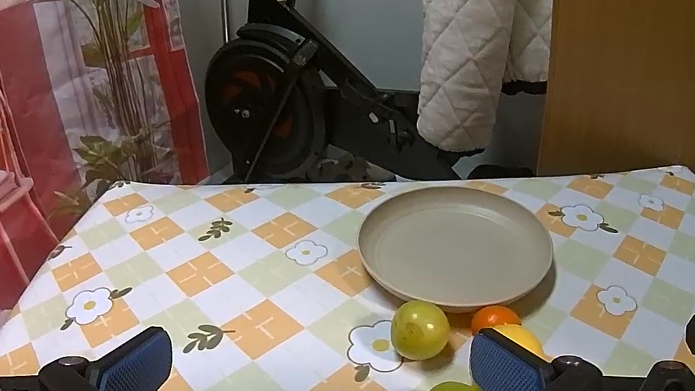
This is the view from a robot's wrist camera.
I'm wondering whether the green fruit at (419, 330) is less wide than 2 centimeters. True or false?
False
